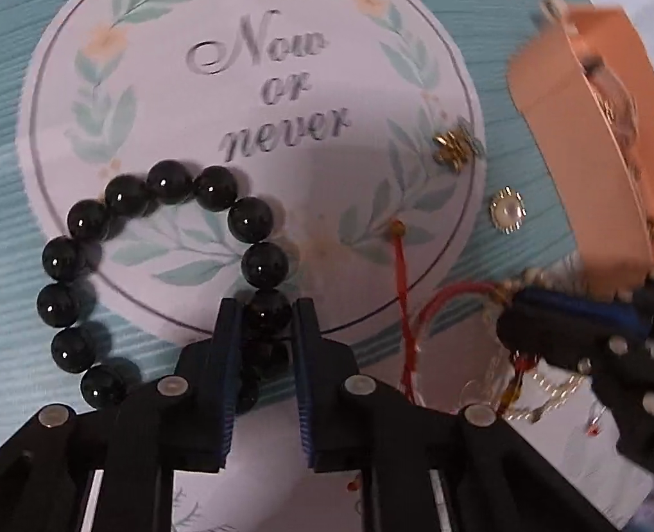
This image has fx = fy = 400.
the depth at pixel (35, 200) in mm?

112 mm

For my depth test, please say which of pixel (94, 349) and pixel (566, 97) is the farther object.

pixel (566, 97)

What distance is pixel (399, 24) from the camera at in mm?

166 mm

In terms of depth, which comes first from the camera: pixel (40, 72) or pixel (378, 390)?

pixel (378, 390)

How far does pixel (289, 389) lie from the point of view of this shot in mm?

136 mm

Using depth, how far is pixel (378, 390) from pixel (94, 349) in mm?

94 mm

